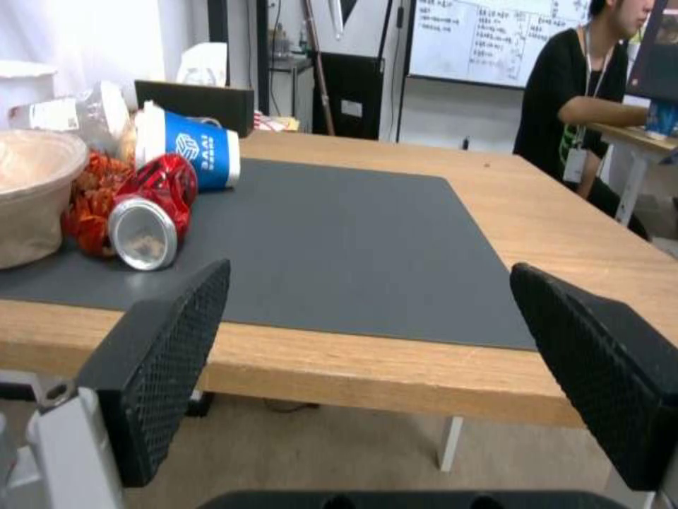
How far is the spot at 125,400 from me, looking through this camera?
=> 6.4 cm
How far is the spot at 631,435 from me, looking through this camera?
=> 7.3 cm
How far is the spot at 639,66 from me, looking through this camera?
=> 106.7 cm
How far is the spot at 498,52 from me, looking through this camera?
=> 240.1 cm
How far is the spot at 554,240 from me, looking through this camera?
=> 41.3 cm
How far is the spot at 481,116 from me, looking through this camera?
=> 282.6 cm
